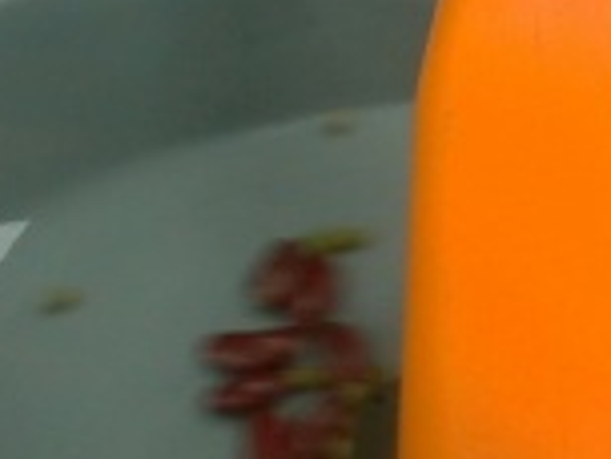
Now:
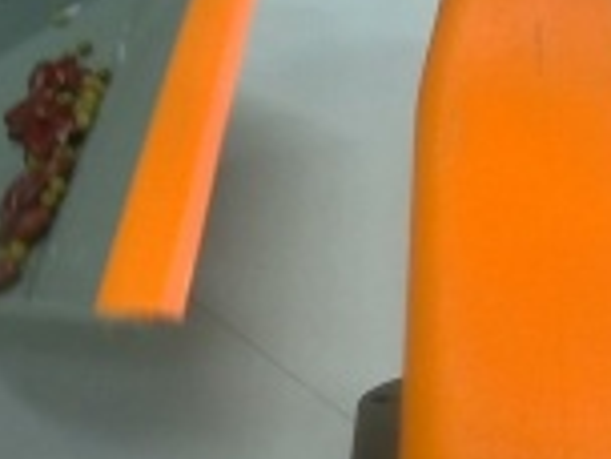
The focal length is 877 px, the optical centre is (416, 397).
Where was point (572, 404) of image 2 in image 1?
moved
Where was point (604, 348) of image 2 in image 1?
moved
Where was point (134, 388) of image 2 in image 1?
out of view
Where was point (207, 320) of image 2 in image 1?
hidden
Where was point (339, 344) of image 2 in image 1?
out of view
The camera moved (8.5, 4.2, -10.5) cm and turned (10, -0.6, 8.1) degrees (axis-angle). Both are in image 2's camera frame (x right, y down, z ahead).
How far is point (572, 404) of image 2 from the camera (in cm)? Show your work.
Match in image 1: it moved, so can't triangulate
Depth by eye ≈ 7.4 cm
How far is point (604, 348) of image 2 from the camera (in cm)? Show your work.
Match in image 1: it moved, so can't triangulate
Depth by eye ≈ 7.6 cm
